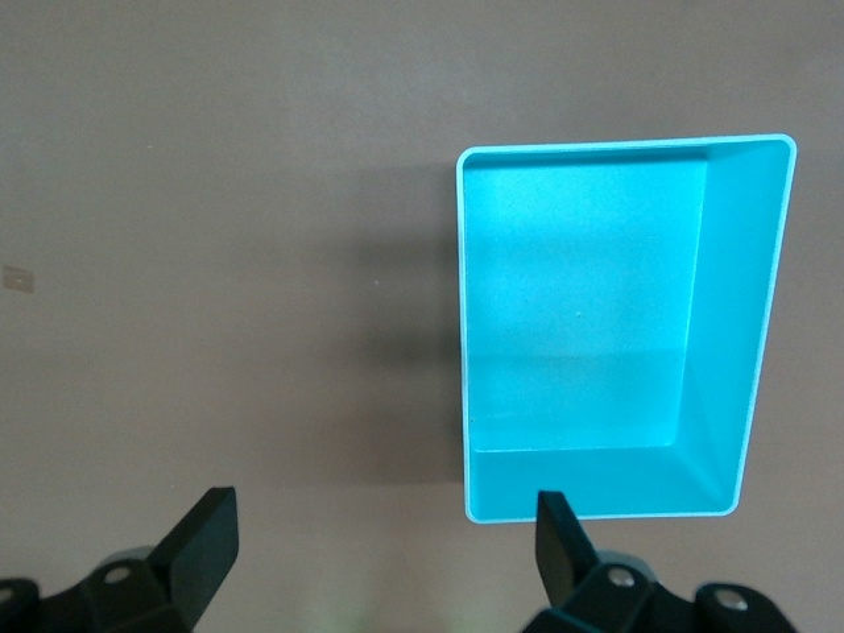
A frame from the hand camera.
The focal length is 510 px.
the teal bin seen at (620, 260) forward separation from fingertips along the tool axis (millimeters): 327
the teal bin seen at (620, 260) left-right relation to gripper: right
